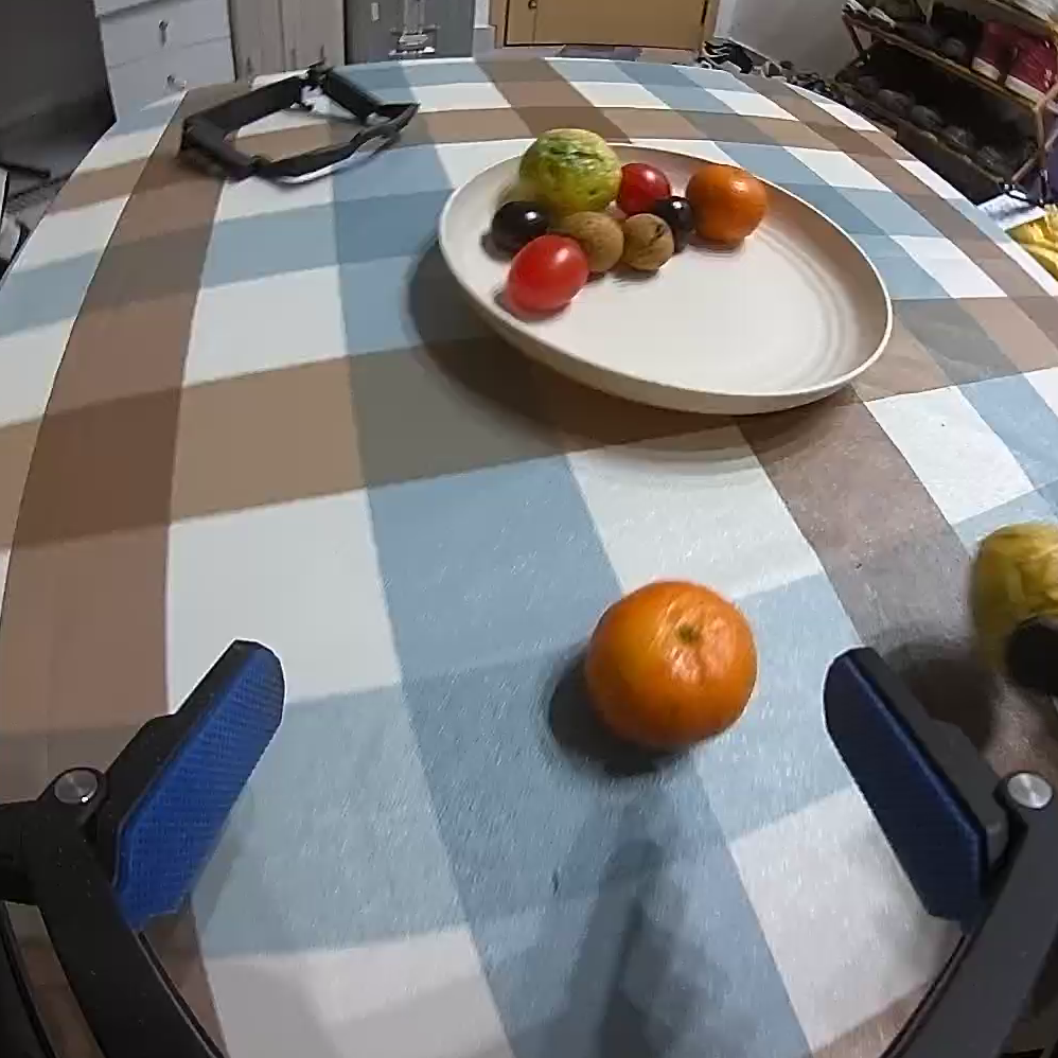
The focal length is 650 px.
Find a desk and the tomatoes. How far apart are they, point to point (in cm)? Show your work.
Desk: pixel (272, 431), depth ≈ 20.9 cm
Tomatoes: pixel (546, 272), depth ≈ 24.3 cm
Difference across the image ≈ 11.2 cm
Depth difference = 24.3 − 20.9 = 3.4 cm
Straight-line distance = √(difference across the image² + depth difference²) = √(11.2² + 3.4²) = 11.7 cm
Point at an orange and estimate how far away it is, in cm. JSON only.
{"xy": [668, 663], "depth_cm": 13.7}
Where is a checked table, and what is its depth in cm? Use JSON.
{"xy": [465, 485], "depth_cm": 20.4}
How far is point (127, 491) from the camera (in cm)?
18.6
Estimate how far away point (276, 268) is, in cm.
27.1
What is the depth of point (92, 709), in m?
0.138
